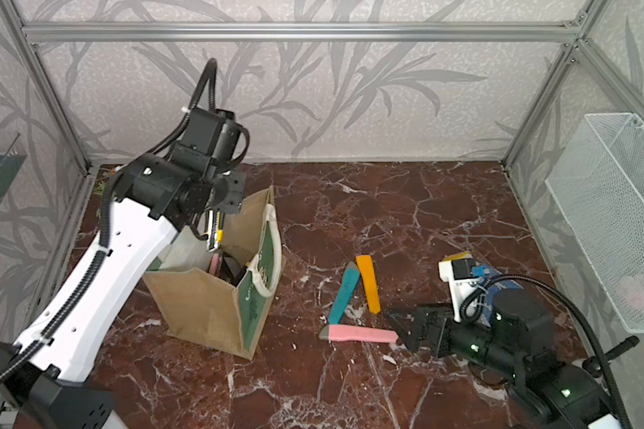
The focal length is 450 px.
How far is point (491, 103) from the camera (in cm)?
113.6
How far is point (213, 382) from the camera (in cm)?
86.3
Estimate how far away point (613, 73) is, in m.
0.879
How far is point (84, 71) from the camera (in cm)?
105.2
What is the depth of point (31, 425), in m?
0.819
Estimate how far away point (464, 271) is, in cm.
65.7
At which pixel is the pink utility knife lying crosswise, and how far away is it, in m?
(330, 331), 0.907 m
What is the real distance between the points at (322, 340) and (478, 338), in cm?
34.9
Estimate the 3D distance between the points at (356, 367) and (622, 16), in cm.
86.3
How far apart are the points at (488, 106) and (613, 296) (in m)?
0.567
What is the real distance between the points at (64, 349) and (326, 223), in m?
0.767
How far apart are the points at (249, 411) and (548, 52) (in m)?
1.011
